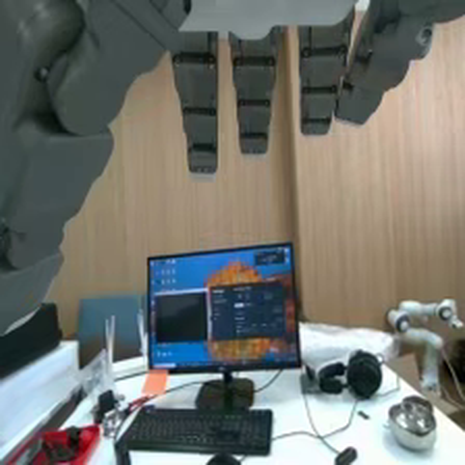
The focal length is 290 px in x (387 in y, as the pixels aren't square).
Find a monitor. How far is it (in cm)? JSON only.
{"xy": [227, 312], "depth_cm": 102.0}
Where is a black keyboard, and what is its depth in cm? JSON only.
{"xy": [200, 432], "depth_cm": 82.7}
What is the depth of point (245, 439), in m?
0.78
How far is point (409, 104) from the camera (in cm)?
267.5
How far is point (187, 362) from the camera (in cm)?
101.8
